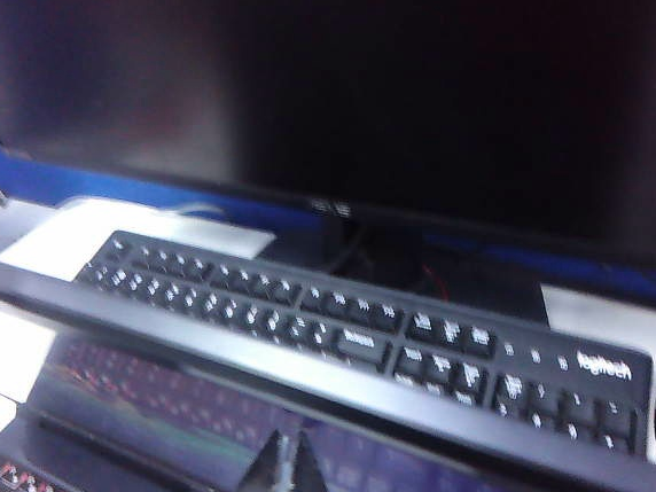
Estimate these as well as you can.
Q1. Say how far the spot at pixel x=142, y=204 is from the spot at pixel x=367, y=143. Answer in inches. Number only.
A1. 16.5

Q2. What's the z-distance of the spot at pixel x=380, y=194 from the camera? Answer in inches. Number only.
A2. 11.6

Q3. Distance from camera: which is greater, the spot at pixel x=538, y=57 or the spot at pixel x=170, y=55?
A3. spot at pixel x=170, y=55

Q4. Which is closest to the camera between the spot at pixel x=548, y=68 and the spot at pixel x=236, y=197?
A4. spot at pixel x=548, y=68

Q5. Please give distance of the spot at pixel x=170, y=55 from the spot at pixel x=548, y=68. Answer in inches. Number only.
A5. 8.0

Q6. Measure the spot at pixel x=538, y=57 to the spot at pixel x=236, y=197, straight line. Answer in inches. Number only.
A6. 8.2

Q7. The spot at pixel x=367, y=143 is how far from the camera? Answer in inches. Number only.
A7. 10.8

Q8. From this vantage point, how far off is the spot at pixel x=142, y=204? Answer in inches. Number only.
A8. 24.4

